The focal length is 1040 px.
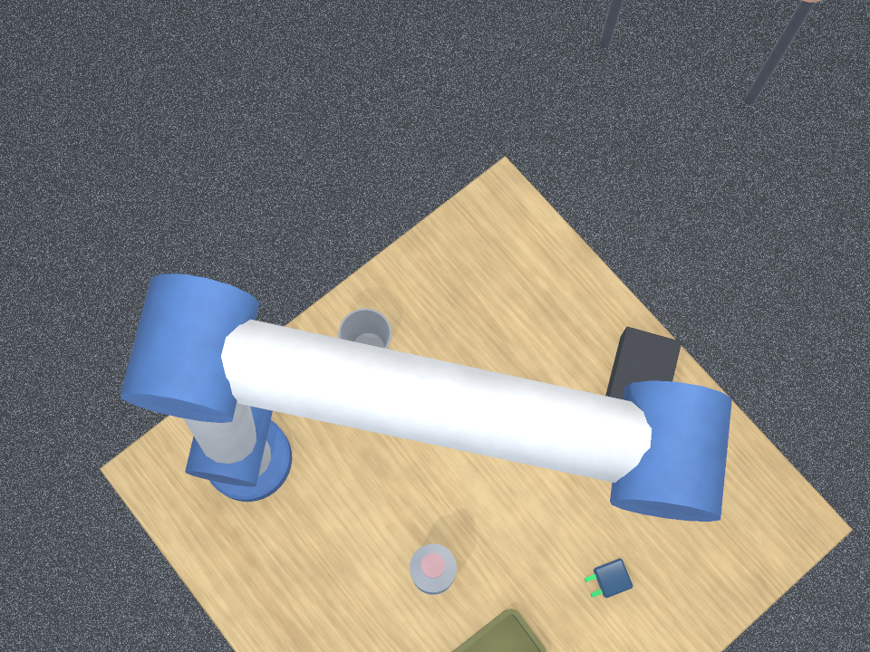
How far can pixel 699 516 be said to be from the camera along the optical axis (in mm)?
882

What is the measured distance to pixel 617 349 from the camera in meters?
1.54

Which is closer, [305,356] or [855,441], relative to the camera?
[305,356]

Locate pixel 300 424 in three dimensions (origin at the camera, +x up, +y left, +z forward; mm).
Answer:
(-144, 197, 1522)

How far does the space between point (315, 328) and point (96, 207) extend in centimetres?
112.5

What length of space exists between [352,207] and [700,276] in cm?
82.8

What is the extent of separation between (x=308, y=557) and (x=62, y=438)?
1058 millimetres

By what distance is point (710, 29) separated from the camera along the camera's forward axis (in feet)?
8.51

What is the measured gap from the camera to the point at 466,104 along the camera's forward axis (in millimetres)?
2534

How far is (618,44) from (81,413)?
1554 mm

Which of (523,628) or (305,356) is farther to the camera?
(523,628)

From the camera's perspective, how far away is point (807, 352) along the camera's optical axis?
7.745 feet

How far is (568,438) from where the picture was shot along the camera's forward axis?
2.811 ft

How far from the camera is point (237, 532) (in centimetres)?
147.8

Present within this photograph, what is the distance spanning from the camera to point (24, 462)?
7.512 feet

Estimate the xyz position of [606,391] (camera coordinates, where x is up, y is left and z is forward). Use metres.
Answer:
(-0.097, -0.253, 1.532)

